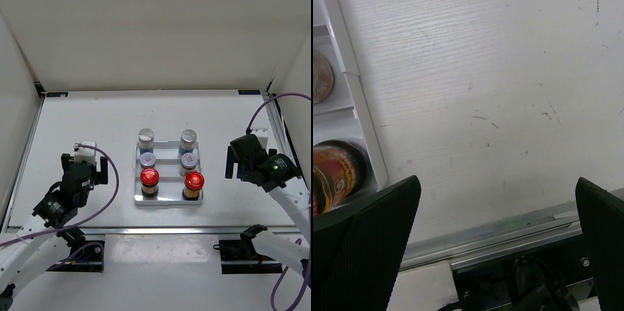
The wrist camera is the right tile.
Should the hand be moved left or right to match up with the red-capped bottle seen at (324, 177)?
Left.
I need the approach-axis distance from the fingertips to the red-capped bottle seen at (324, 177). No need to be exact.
Approximately 4 cm.
